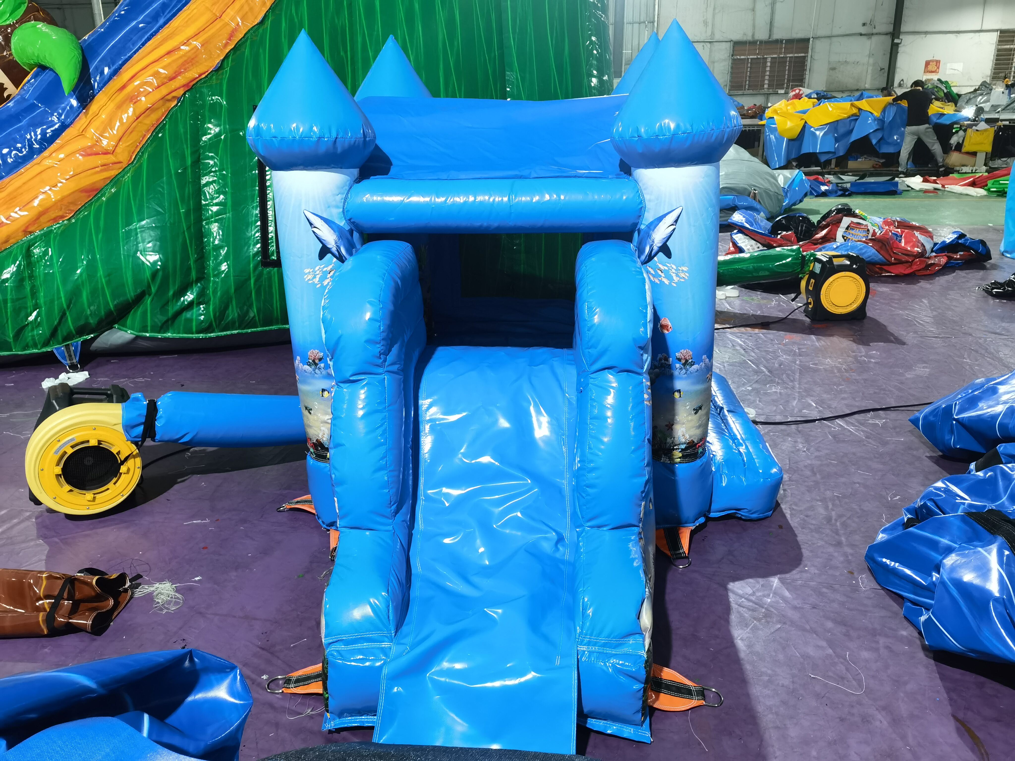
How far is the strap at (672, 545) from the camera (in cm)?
219.3
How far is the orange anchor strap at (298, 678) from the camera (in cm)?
171.5
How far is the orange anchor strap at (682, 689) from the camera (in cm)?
167.0
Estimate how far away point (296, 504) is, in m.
2.448
